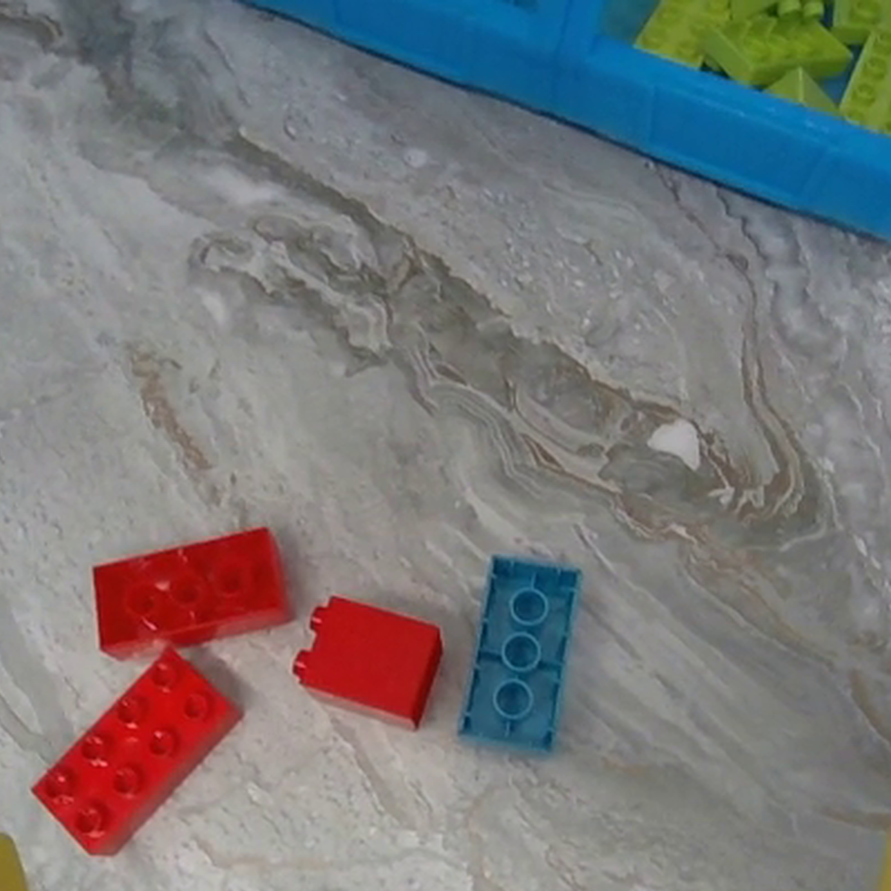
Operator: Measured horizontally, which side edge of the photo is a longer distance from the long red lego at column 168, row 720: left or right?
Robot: Right
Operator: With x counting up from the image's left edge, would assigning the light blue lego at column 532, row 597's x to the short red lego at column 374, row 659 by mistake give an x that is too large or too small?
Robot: Too large
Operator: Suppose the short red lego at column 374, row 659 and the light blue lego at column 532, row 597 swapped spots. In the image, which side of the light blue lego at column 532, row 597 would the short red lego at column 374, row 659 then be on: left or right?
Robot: Right
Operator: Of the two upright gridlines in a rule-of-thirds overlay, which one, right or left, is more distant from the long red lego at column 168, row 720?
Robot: Right
